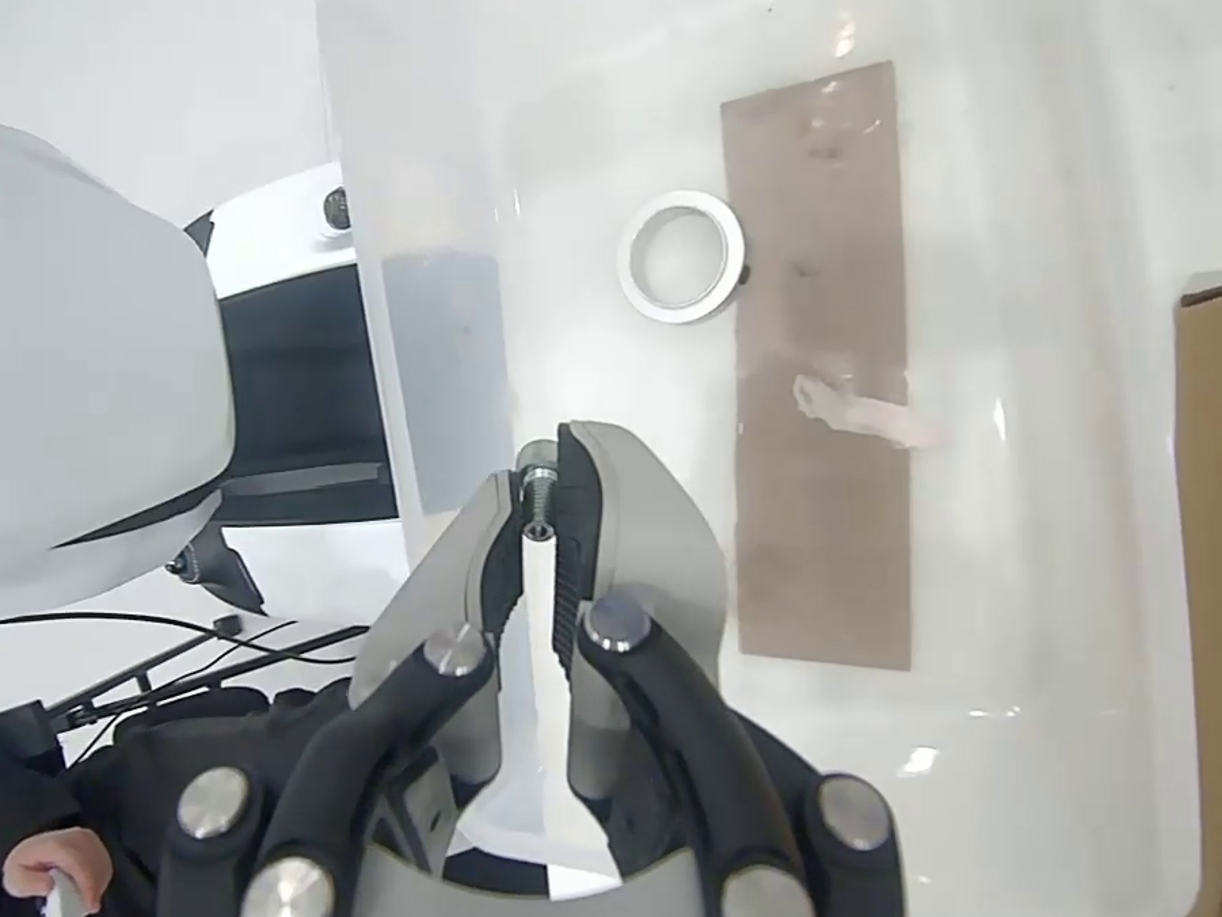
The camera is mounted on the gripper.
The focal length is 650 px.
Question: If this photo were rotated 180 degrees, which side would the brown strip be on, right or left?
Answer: left

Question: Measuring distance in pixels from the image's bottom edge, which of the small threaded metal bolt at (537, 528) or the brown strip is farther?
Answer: the brown strip

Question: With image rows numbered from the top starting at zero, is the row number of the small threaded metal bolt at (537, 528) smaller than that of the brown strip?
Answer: no

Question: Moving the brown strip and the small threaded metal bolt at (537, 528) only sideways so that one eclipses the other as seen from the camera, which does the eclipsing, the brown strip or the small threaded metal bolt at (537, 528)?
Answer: the small threaded metal bolt

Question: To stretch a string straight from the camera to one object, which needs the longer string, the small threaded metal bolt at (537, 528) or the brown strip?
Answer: the brown strip

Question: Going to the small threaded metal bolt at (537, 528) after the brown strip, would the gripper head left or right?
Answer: left

